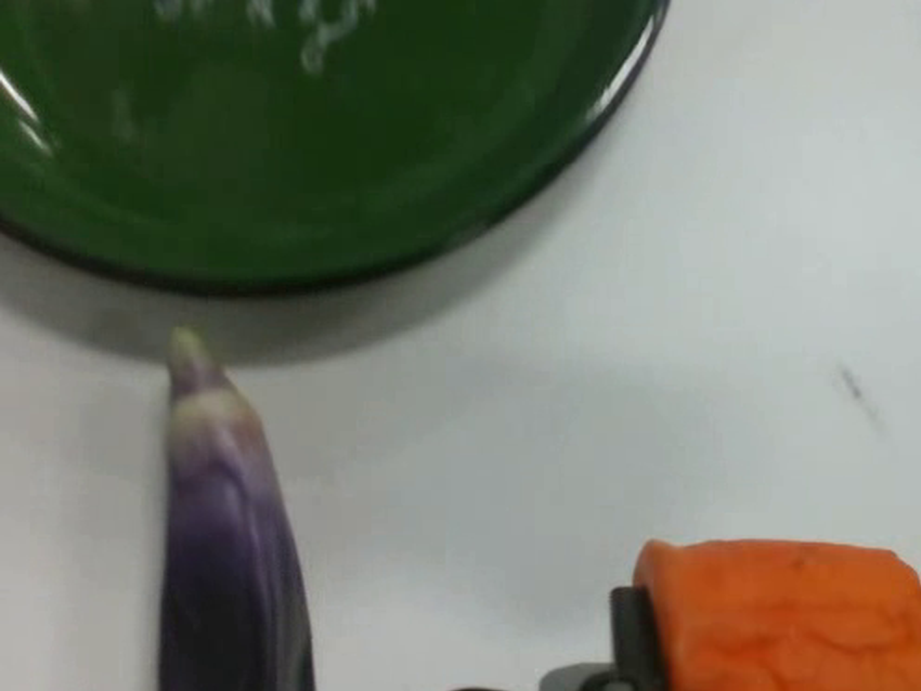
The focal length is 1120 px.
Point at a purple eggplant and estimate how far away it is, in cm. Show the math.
Position in the image: (229, 613)
Opposite edges: (159, 611), (310, 621)
Span in the image = √((310 − 159)² + (621 − 611)²) = 151 px
Real span ≈ 3.5 cm
Depth = focal length × real span / span in the image = 1120 × 3.5 / 151 = 26.0 cm
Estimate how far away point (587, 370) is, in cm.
30.1
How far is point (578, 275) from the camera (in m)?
0.31
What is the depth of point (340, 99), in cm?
30.5
